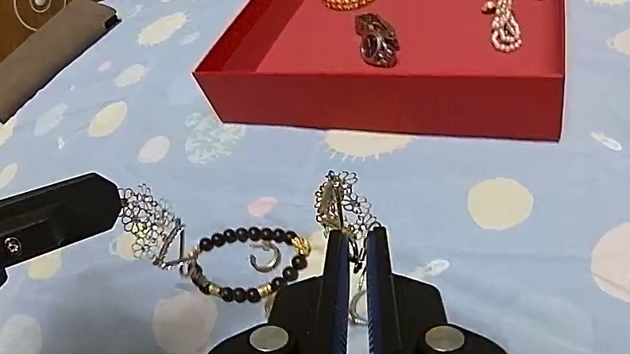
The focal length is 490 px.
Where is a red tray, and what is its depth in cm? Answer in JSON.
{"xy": [455, 82], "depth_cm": 25.6}
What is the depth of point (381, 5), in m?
0.417
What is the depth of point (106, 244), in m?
0.299
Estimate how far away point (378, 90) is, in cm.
27.9
